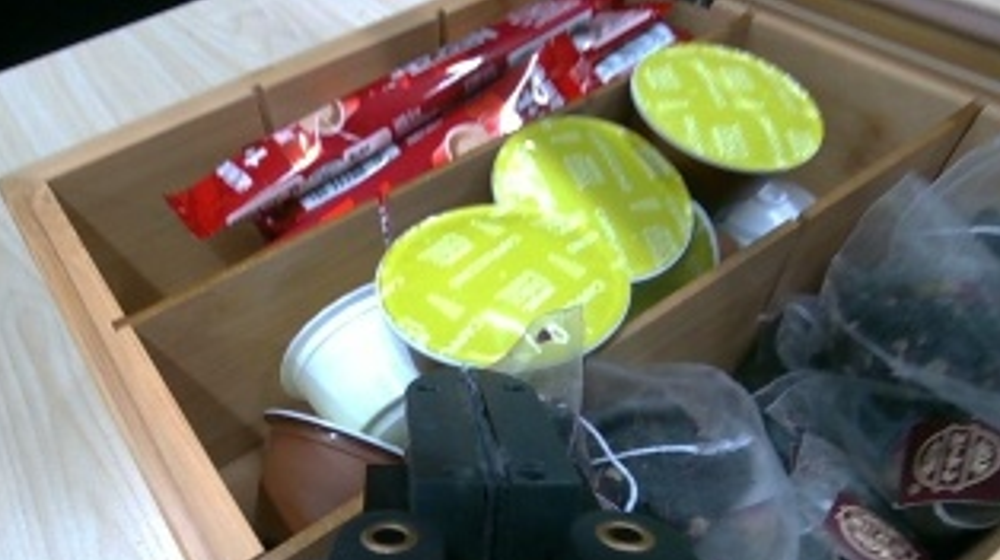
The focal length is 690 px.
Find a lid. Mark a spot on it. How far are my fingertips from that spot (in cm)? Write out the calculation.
Where the fingertips would meet: pixel (458, 418), depth: about 11.2 cm
Lid: pixel (724, 106), depth: about 18.4 cm
Ahead = object depth - fingertip depth = 18.4 - 11.2 = 7.2 cm
Right of the fingertips: about 7.7 cm
Down from the fingertips: about -7.9 cm
Straight-line distance = sqrt(ahead^2 + right^2 + down^2) = sqrt(7.2^2 + 7.7^2 + (-7.9)^2) = 13.2 cm
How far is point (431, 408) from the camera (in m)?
0.094
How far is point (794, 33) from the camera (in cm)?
20.3
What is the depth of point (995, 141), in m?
0.161
